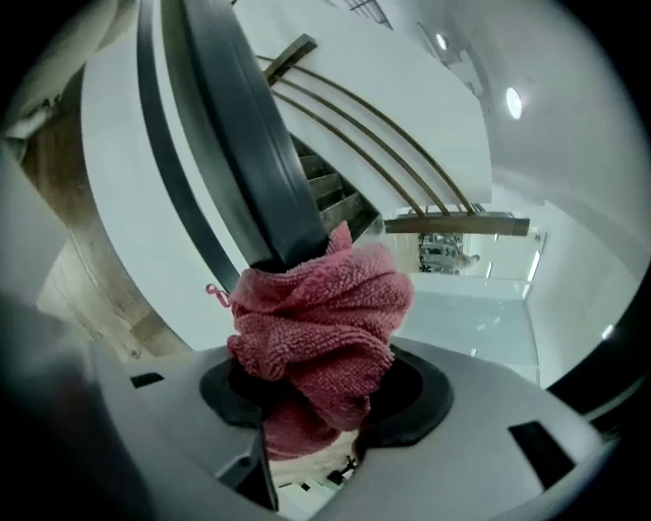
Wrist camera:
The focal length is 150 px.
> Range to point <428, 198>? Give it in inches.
Approx. 46.0 in
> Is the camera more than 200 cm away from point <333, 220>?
No
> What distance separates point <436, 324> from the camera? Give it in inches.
Approx. 86.4 in
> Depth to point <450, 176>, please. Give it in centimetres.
Approx. 97.2 cm
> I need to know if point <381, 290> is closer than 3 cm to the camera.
No
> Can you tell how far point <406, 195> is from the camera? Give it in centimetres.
Approx. 126.6 cm
